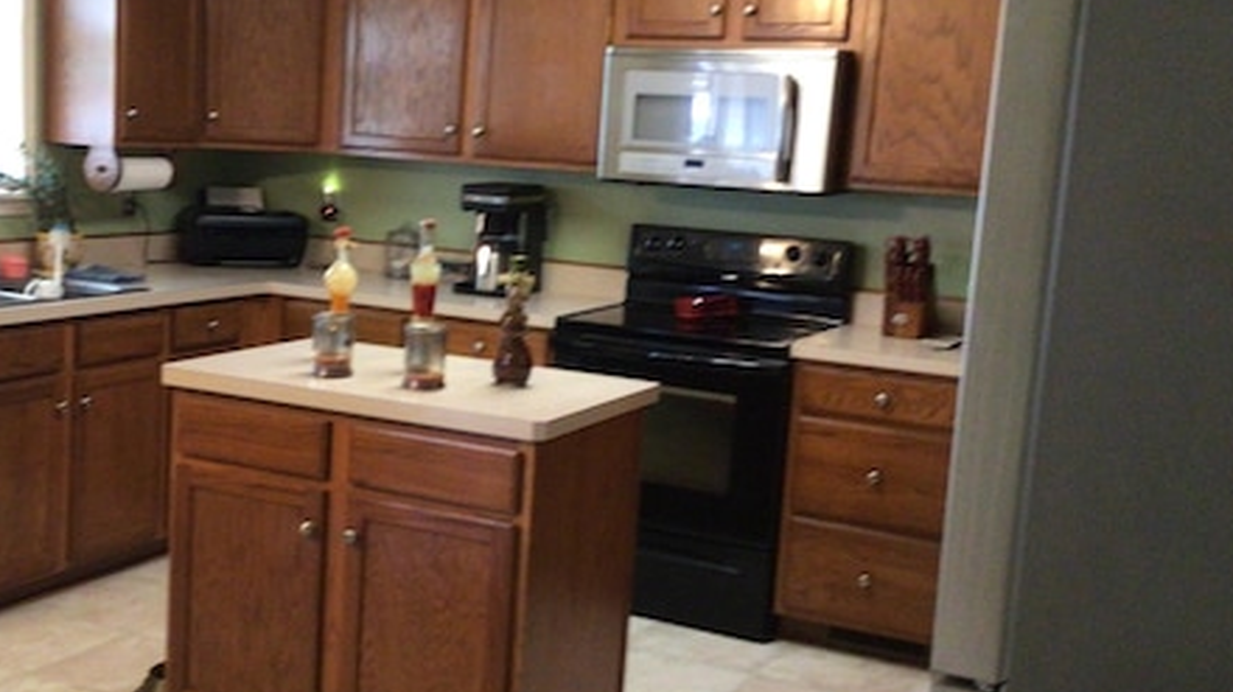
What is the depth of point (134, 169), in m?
5.148
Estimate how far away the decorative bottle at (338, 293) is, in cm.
326.6
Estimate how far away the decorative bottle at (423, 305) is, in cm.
317.6
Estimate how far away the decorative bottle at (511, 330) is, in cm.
323.2
